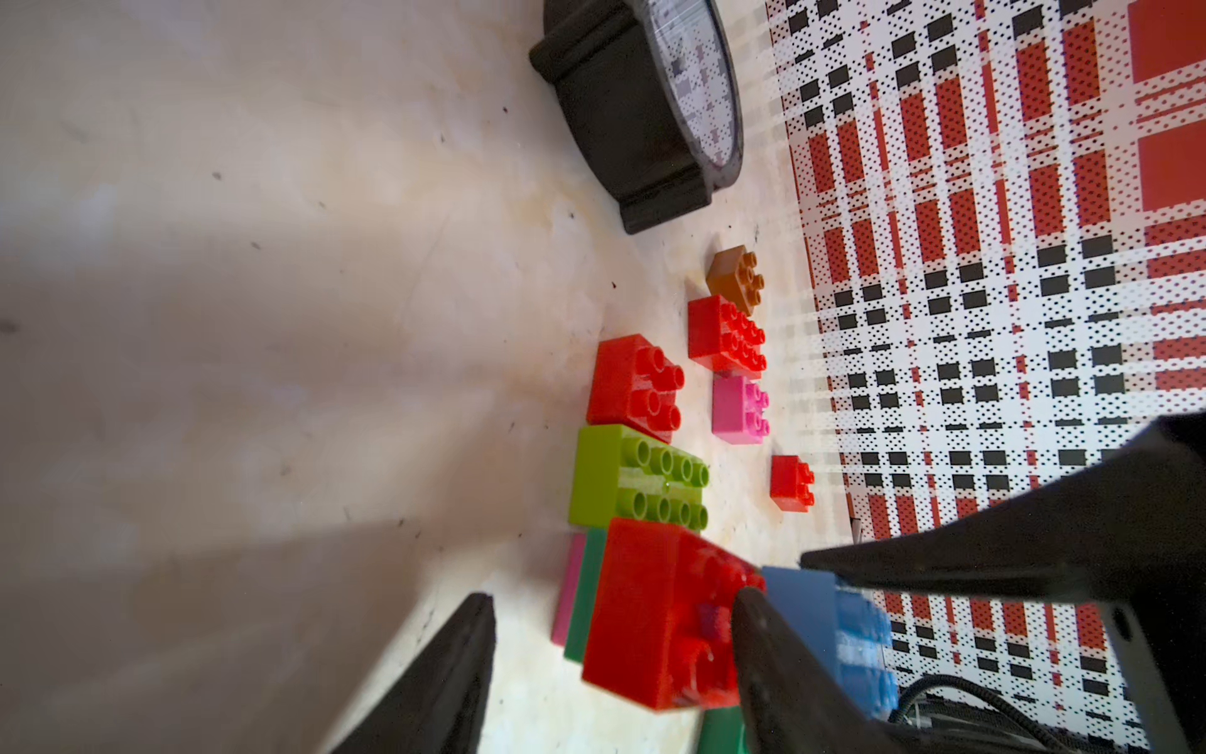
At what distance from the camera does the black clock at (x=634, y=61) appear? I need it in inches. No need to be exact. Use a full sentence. Along the camera's viewing axis, the black clock at (x=634, y=61) is 6 inches out.
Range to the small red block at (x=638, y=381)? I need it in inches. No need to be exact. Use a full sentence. From the viewpoint of this photo, the small red block at (x=638, y=381) is 6 inches away.
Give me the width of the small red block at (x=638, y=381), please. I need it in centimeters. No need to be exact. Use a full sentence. The span of the small red block at (x=638, y=381) from edge to edge is 3 centimeters.
